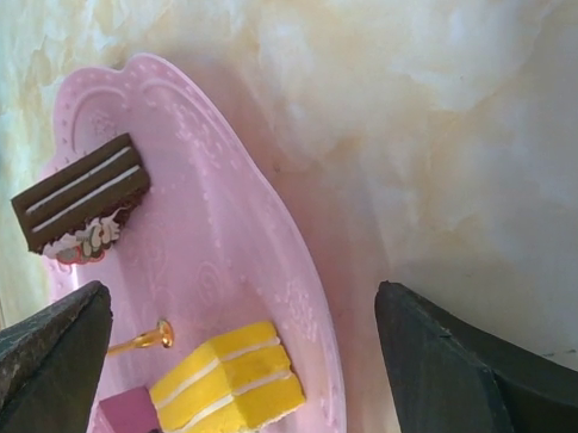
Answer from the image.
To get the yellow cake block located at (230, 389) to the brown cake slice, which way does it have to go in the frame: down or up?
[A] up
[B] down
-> A
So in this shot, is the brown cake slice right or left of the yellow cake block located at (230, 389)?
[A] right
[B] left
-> B
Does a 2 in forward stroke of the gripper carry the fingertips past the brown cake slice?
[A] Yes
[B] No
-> B
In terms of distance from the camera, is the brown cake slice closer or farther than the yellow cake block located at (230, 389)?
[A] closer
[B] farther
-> B
